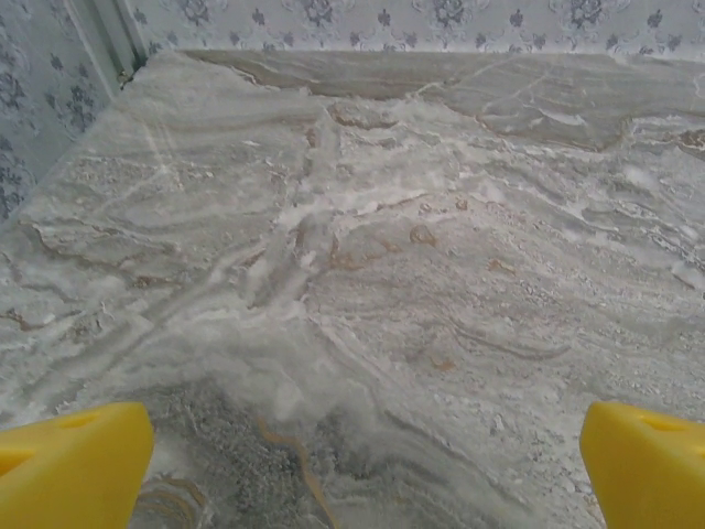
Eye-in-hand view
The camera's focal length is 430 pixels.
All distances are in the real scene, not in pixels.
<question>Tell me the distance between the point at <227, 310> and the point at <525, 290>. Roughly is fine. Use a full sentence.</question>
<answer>The point at <227, 310> and the point at <525, 290> are 14 centimetres apart.</answer>
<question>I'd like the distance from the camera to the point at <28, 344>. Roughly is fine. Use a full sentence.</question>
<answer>The depth of the point at <28, 344> is 19 centimetres.</answer>
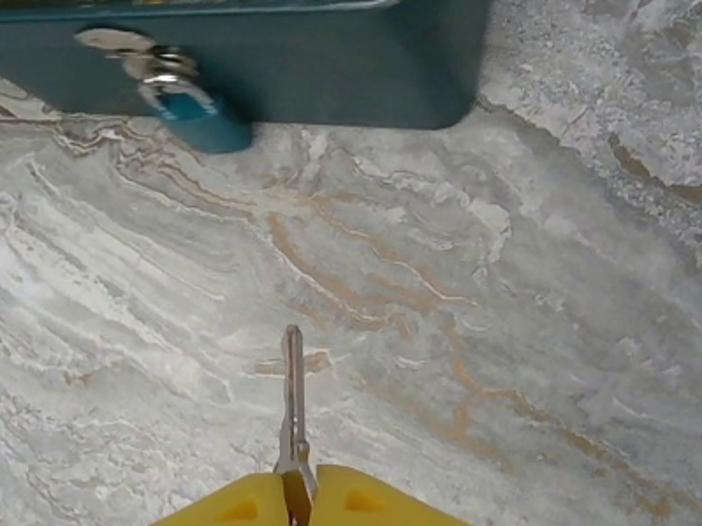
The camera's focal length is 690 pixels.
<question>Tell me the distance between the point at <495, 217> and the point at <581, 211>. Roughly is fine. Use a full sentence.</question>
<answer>The point at <495, 217> and the point at <581, 211> are 2 centimetres apart.</answer>
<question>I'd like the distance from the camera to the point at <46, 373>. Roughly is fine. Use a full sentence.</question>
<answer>The depth of the point at <46, 373> is 24 centimetres.</answer>
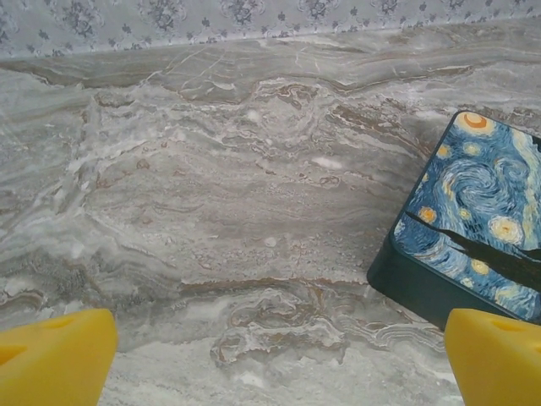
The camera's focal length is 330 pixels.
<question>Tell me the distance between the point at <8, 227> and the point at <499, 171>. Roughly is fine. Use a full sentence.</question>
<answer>The point at <8, 227> and the point at <499, 171> are 44 centimetres apart.</answer>
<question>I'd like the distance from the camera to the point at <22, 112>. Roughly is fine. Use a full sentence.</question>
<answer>The depth of the point at <22, 112> is 40 centimetres.</answer>
